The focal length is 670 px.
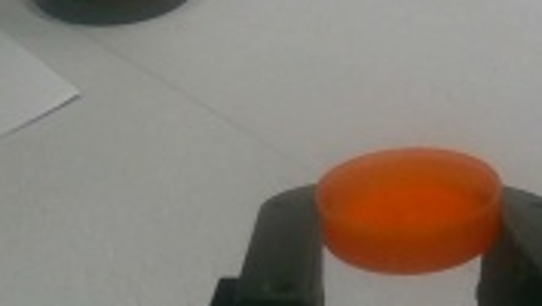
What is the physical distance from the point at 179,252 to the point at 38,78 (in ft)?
0.325

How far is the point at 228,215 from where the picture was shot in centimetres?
19.2

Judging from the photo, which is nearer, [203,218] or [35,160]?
[203,218]

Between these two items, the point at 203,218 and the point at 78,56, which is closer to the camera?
the point at 203,218

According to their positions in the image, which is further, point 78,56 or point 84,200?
point 78,56

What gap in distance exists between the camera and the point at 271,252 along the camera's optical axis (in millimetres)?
83

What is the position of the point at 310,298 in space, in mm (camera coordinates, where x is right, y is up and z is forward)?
(5, -16, 73)

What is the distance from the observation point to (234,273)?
17.6 centimetres

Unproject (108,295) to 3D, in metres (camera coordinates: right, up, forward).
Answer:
(-0.041, -0.037, 0.173)

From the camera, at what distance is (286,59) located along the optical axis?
0.249m

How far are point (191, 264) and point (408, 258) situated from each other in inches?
3.99

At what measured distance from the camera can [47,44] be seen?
0.261 meters

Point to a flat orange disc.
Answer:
(408, 206)

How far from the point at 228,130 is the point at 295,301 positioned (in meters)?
0.151

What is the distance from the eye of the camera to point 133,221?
0.631 ft

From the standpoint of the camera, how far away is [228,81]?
0.240 metres

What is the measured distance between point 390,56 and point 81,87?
0.364ft

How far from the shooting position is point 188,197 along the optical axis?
198 mm
